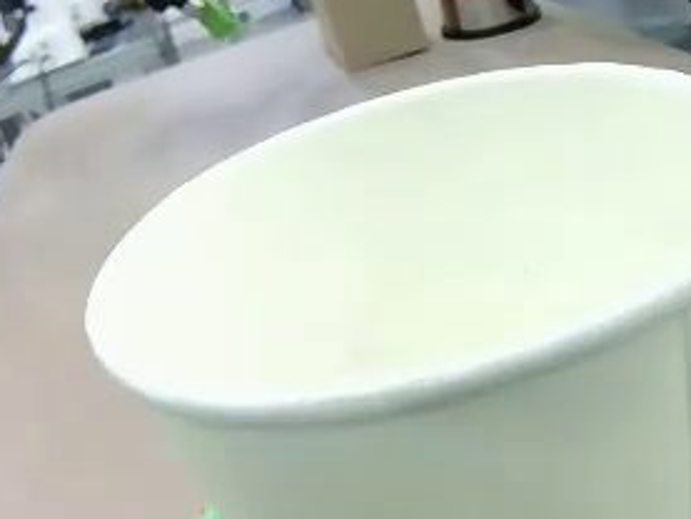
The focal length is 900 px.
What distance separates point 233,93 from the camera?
89.9 cm

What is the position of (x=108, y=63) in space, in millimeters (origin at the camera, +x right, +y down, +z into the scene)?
(-625, -507, 2291)

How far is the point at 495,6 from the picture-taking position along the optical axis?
827 millimetres

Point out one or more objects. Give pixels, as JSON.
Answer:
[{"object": "cup", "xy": [490, 415]}]

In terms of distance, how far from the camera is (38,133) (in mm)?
1036

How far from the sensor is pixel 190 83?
1.001 m

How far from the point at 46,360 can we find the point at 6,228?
0.286m

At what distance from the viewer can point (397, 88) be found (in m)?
0.763

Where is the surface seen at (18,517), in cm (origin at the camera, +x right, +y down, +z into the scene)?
(-14.3, 10.9, 36.6)

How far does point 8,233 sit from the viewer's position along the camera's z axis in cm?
72.7

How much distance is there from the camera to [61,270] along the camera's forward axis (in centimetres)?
60.8

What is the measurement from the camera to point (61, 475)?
38.4 cm
